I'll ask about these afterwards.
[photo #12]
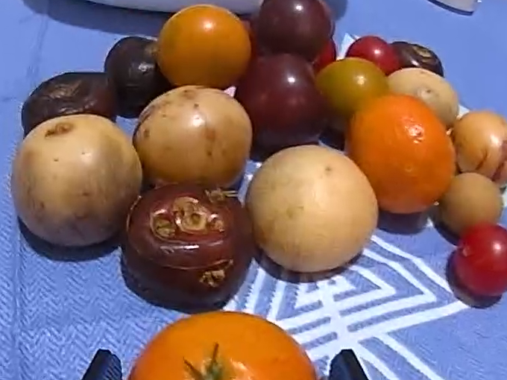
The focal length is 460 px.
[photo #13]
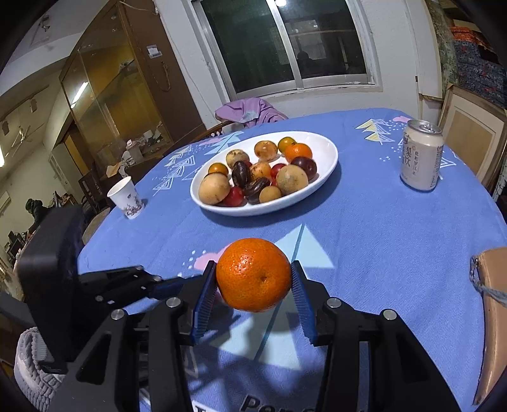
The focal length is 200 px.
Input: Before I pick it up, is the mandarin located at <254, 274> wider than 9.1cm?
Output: no
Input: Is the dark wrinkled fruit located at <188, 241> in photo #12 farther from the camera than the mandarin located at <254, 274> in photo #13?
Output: yes
